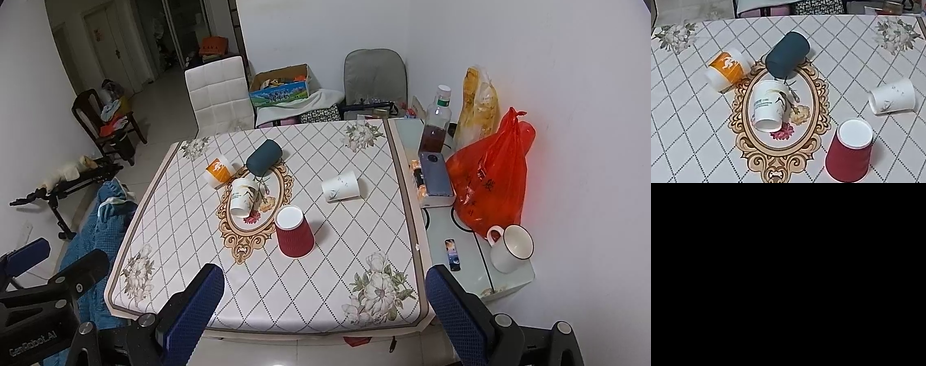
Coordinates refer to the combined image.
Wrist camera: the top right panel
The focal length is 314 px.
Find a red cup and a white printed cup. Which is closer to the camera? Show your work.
Red cup: at (850, 151), depth: about 50.0 cm
White printed cup: at (769, 106), depth: about 61.6 cm
Compare the depths: 50.0 < 61.6
Closer to the camera: red cup
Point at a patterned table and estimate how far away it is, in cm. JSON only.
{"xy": [683, 176], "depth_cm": 59.0}
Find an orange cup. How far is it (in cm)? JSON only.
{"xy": [726, 70], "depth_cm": 67.8}
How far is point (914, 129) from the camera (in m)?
0.630
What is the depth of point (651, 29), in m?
0.902
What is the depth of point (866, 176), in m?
0.570
